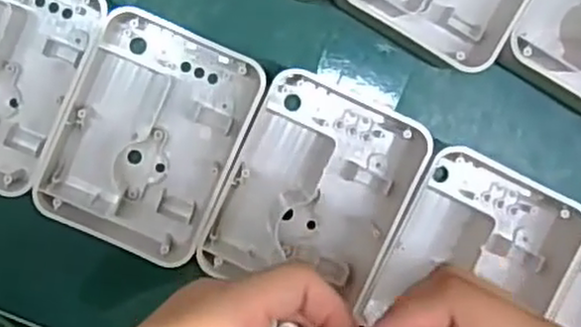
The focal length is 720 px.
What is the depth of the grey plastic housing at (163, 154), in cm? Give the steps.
Opposite edges: (195, 33), (104, 240)
Real size ~ 13.4 cm
Apparent size = sqrt((195 - 104)**2 + (240 - 33)**2) = 226 px
Depth = focal length * real size / apparent size = 720 * 13.4 / 226 = 42.7 cm
